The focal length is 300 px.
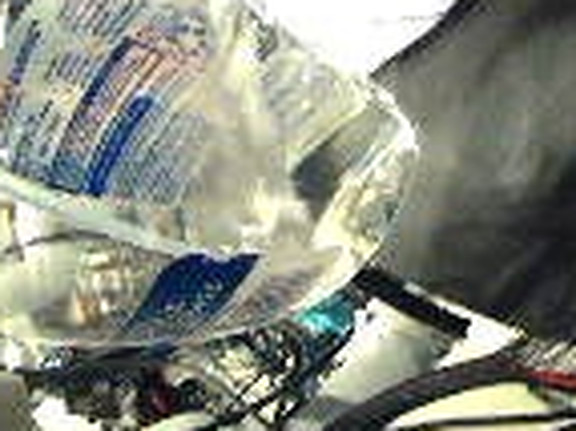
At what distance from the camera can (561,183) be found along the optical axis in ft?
0.608

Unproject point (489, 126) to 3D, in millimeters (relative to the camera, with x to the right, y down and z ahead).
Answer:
(154, -52, 202)

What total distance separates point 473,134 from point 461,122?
0.014m

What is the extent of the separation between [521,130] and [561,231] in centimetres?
9.0

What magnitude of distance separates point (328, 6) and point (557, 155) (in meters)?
0.216

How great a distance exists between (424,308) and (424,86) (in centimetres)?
32.3

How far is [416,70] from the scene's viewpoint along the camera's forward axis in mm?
218

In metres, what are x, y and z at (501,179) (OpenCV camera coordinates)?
(0.163, -0.011, 0.213)

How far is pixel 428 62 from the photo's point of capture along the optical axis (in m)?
0.209

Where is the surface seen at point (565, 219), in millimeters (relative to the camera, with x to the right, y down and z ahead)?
(205, 32, 193)

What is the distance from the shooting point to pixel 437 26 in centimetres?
19.1

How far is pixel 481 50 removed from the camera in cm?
18.0

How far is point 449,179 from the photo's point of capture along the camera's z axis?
0.785 ft

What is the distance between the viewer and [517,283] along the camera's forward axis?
0.774ft

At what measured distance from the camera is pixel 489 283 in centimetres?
25.1

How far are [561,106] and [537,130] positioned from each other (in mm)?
26

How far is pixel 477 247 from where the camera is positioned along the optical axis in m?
0.246

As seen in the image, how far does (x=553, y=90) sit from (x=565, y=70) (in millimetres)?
17

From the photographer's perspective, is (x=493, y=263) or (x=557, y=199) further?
(x=493, y=263)
